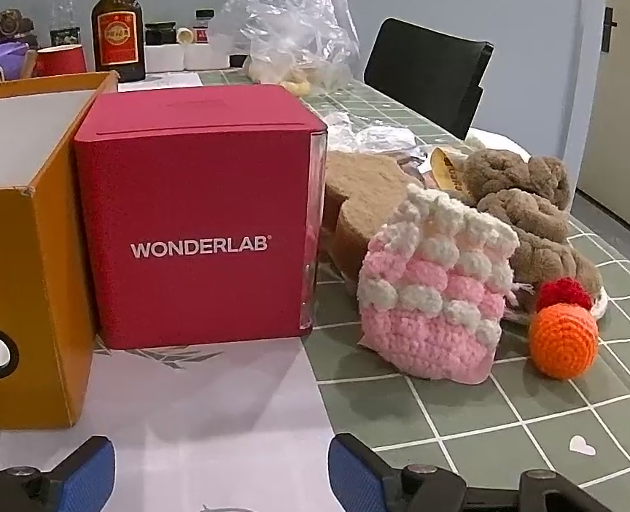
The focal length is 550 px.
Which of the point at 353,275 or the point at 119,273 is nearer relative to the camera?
the point at 119,273

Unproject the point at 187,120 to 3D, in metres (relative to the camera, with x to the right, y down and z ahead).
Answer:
(-0.059, -0.066, 0.251)

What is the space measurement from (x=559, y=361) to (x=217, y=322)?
18.8cm

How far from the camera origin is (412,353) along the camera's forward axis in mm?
264

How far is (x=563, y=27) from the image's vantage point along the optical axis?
4.528 feet

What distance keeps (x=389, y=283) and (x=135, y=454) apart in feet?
0.473

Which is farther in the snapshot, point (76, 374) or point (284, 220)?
point (284, 220)

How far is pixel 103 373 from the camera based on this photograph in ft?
0.850

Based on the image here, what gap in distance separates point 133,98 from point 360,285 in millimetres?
168

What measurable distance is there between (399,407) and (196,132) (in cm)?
16.1

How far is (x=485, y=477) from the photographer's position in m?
0.221

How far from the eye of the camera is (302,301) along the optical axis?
0.293 metres

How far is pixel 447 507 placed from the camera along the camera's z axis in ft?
0.280

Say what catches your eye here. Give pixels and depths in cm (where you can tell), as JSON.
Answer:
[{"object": "red cup", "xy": [60, 61], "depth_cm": 81.0}, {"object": "black chair", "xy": [427, 74], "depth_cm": 89.0}, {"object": "clear plastic bag", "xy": [292, 20]}, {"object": "red WONDERLAB box", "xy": [205, 224], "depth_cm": 25.6}, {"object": "liquor bottle", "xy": [117, 27], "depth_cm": 91.0}]

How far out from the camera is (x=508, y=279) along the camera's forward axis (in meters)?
0.281

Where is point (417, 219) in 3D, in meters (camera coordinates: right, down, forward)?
(0.051, -0.018, 0.265)

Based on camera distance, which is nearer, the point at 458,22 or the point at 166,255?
the point at 166,255

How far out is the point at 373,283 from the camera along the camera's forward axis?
26.9 centimetres
